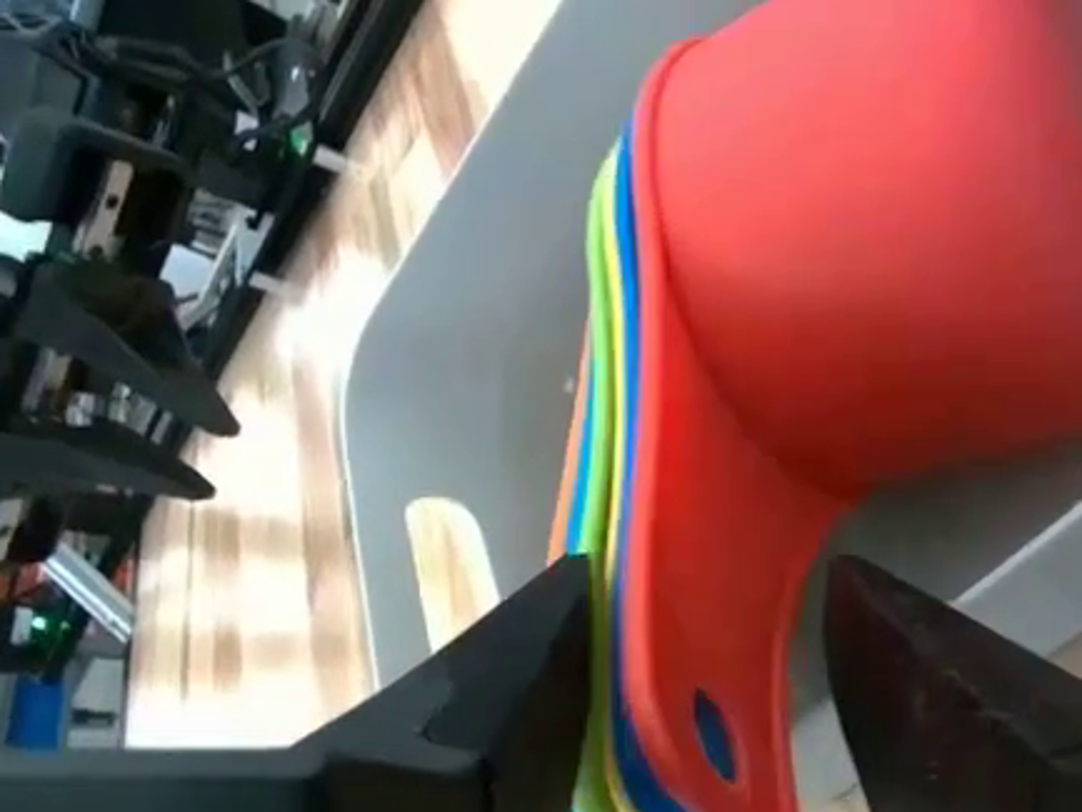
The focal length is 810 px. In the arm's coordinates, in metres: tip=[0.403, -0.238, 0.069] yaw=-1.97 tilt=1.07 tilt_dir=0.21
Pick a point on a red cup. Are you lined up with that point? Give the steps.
Red cup: pixel (903, 276)
Spot straight below the gripper: (712, 592)
Gap right in the picture ≈ 0.036 m
Gap up in the picture ≈ 0.031 m
Picture right, in the arm's axes = (cos(yaw), sin(yaw)) = (cos(-1.97), sin(-1.97)) = (-0.389, -0.921)
Picture up, in the arm's axes = (-sin(yaw), cos(yaw)) = (0.921, -0.389)
Move = gap right * picture right + gap up * picture up = 0.036 * (-0.389, -0.921) + 0.031 * (0.921, -0.389) = (0.015, -0.045) m
Goal = tip + move = (0.403, -0.238) + (0.015, -0.045) = (0.418, -0.283) m
Length of the move = sqrt(0.015^2 + (-0.045)^2) = 0.047 m
Lined up (within 0.02 m)? 0.047 >= 0.02, so no
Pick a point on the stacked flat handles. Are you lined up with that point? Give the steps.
Stacked flat handles: pixel (708, 725)
Spot straight below the gripper: (712, 592)
Gap right in the picture ≈ 0.003 m
Gap up in the picture ≈ -0.018 m
Picture right, in the arm's axes = (cos(yaw), sin(yaw)) = (cos(-1.97), sin(-1.97)) = (-0.389, -0.921)
Picture up, in the arm's axes = (-sin(yaw), cos(yaw)) = (0.921, -0.389)
Move = gap right * picture right + gap up * picture up = 0.003 * (-0.389, -0.921) + (-0.018) * (0.921, -0.389) = (-0.018, 0.004) m
Goal = tip + move = (0.403, -0.238) + (-0.018, 0.004) = (0.385, -0.234) m
Length of the move = sqrt((-0.018)^2 + 0.004^2) = 0.018 m
Lined up (within 0.02 m)? 0.018 < 0.02, so yes
